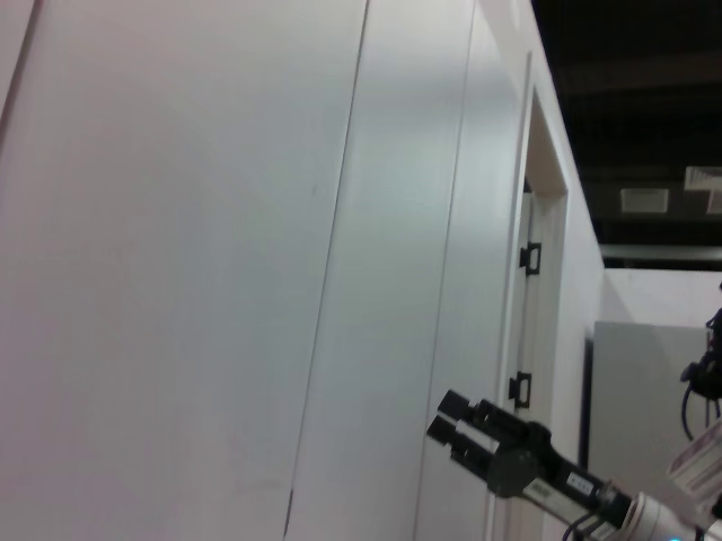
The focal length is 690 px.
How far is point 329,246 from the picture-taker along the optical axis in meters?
0.660

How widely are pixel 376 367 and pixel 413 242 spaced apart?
173 mm

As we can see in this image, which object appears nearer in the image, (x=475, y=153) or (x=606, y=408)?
(x=475, y=153)

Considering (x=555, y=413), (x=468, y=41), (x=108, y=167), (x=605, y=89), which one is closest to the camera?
(x=108, y=167)

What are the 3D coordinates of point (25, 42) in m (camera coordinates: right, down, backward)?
(-0.173, -0.123, -0.367)

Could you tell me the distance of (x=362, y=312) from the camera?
2.411ft

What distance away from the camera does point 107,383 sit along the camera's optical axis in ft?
1.448

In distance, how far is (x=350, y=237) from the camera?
0.698 m

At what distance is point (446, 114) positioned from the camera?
36.70 inches

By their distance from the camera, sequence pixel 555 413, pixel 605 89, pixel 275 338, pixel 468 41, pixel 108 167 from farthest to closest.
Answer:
1. pixel 605 89
2. pixel 555 413
3. pixel 468 41
4. pixel 275 338
5. pixel 108 167

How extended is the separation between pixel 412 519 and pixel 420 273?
320mm

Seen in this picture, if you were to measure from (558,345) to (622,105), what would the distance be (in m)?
2.003

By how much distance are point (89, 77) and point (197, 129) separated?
93mm

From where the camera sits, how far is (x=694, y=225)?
3959mm

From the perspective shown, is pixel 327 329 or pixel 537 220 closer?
pixel 327 329

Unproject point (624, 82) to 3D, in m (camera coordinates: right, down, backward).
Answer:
(1.216, -0.858, -3.116)

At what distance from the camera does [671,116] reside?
325.7 cm

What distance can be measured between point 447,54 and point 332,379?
48.4cm

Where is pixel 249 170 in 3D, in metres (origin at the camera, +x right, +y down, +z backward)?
(-0.081, -0.081, -0.541)

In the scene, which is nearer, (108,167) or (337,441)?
(108,167)

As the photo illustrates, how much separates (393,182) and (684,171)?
3276 mm

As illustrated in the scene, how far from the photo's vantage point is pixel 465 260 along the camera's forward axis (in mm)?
1042

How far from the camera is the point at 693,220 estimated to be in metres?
3.919
